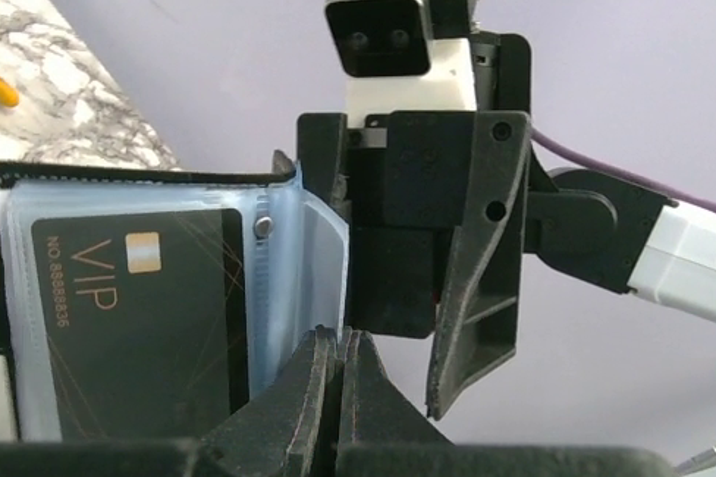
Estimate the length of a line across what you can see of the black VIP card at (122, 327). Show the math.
Actual span ≈ 5.7 cm
Opposite edges: (48, 331), (244, 321)
Apparent span = √((244 - 48)² + (331 - 321)²) = 196 px
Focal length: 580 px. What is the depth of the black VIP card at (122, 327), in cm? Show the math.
Distance from the camera = focal length × actual span / apparent span = 580 × 5.7 / 196 = 16.9 cm
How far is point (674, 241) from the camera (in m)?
0.29
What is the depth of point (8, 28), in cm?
46.2
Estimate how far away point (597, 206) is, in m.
0.28
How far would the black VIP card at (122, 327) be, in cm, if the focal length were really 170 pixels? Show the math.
Distance from the camera = focal length × actual span / apparent span = 170 × 5.7 / 196 = 4.9 cm
